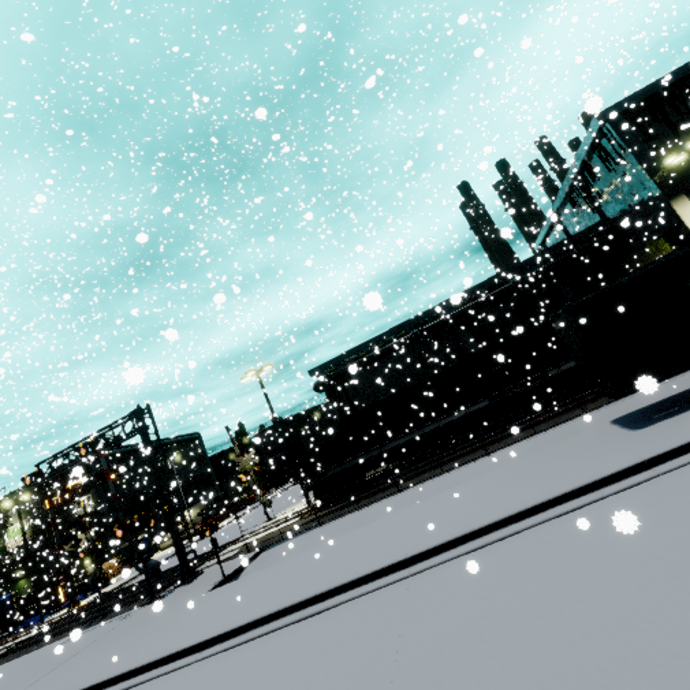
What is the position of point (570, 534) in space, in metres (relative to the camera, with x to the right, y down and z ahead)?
(4.04, 3.38, 8.39)

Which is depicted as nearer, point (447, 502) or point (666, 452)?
point (666, 452)

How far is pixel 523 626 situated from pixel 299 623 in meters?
5.72

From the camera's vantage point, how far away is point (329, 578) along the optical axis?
1149 centimetres

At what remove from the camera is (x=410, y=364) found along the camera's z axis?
4341cm

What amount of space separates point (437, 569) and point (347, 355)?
34.7 meters

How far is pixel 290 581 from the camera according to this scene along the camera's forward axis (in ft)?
42.6

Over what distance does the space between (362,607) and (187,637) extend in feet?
18.9

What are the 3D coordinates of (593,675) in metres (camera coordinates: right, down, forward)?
(2.53, 3.36, 4.89)

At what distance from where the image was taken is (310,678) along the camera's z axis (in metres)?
7.51

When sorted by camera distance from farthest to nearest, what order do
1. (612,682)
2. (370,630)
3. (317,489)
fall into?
(317,489) → (370,630) → (612,682)

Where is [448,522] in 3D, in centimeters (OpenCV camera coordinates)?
(258, 444, 1158)

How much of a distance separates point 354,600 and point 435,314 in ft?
114

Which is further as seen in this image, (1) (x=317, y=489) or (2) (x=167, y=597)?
(1) (x=317, y=489)

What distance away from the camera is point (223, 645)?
10.8 meters

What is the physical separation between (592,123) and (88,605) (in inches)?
1989

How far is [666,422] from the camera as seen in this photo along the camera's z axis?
1156 cm

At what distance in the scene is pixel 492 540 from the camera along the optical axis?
9674 millimetres

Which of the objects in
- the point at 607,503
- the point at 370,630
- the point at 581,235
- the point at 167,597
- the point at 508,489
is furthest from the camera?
the point at 581,235

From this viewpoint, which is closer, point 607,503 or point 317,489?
point 607,503

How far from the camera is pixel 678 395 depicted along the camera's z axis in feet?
45.2

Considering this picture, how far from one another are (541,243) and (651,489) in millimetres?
55466

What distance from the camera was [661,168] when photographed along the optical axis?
29.4 meters
